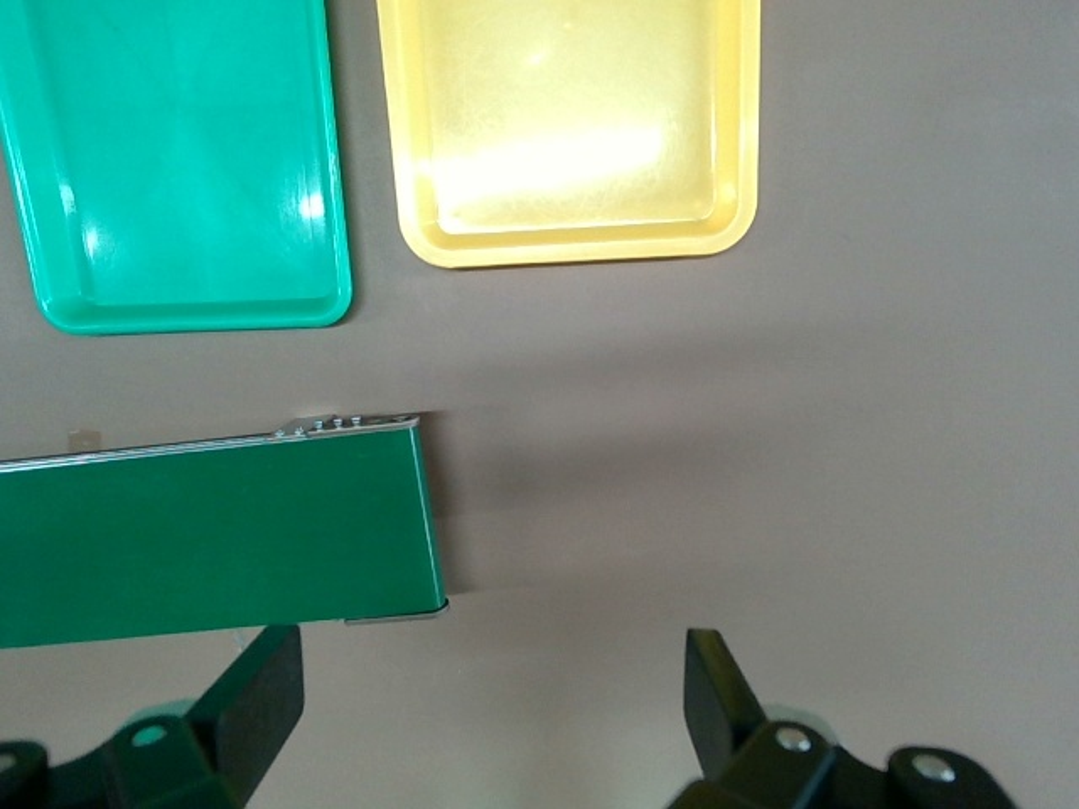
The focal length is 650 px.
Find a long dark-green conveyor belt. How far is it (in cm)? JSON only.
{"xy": [203, 531], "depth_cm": 50.3}
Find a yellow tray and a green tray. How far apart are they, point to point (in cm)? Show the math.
Yellow tray: at (574, 253), depth ~ 49.5 cm
Green tray: at (186, 314), depth ~ 51.9 cm
Difference in the image plane ~ 31.2 cm
Depth difference = 51.9 - 49.5 = 2.4 cm
Total distance = sqrt(difference in the image plane**2 + depth difference**2) = sqrt(31.2**2 + 2.4**2) = 31.3 cm
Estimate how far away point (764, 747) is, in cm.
10.3
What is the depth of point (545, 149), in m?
0.497
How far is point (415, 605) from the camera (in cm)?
51.5
